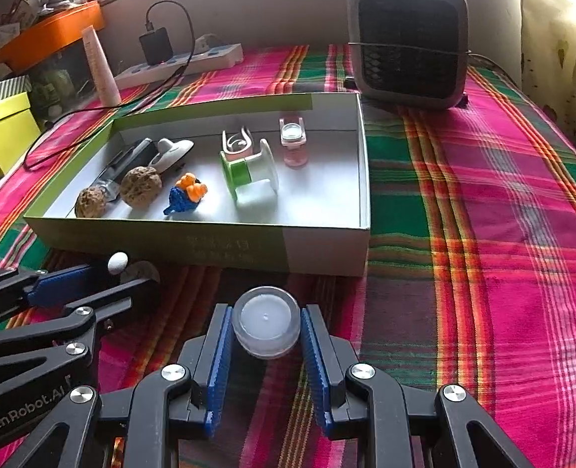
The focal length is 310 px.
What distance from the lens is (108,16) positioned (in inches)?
19.19

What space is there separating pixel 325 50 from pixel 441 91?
284mm

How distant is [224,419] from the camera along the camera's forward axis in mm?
110

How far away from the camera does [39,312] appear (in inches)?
5.99

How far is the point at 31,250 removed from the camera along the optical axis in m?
0.197

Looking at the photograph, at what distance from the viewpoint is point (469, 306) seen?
0.431 ft

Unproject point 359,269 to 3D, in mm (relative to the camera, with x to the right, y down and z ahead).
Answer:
(34, 17, 143)

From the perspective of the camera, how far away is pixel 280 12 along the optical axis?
0.485 meters

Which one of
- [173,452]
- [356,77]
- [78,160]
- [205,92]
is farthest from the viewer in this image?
[205,92]

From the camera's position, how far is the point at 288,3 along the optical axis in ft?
1.544

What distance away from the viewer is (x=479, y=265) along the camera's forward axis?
0.478 feet

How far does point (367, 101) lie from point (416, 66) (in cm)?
6.5

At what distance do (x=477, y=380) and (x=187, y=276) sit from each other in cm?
15.7

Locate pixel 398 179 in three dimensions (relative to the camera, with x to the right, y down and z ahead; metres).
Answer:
(0.076, -0.037, 0.200)

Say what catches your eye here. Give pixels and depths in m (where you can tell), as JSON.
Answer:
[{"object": "knob", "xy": [117, 260], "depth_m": 0.138}, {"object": "box", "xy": [216, 246], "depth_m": 0.148}, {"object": "small clear round jar", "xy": [266, 326]}]

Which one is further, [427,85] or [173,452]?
[427,85]

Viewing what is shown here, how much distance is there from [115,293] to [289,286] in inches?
3.32

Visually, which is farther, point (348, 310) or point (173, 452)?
point (348, 310)
